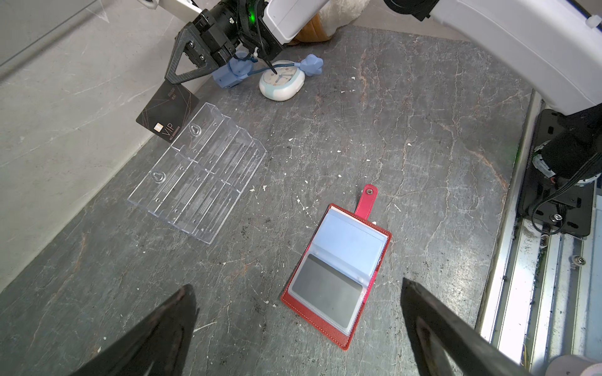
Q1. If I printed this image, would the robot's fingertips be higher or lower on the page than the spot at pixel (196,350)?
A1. In the image, the robot's fingertips appear higher than the spot at pixel (196,350).

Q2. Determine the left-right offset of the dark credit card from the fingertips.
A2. From here, 3.7 cm right.

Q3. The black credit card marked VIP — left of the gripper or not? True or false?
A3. true

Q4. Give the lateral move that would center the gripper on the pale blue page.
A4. It's 7.8 cm right.

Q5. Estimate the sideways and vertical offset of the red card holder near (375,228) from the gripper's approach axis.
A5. Move 11.7 cm right and 12.1 cm down.

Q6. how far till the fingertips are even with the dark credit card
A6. About 12.8 cm, forward only.

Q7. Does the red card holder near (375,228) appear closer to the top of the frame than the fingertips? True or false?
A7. True.

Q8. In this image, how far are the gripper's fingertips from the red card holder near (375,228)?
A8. roughly 25.6 cm

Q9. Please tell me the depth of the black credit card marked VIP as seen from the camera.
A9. It's roughly 32.9 cm from the lens.

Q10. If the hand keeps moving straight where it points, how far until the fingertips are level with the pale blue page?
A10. 18.5 cm.

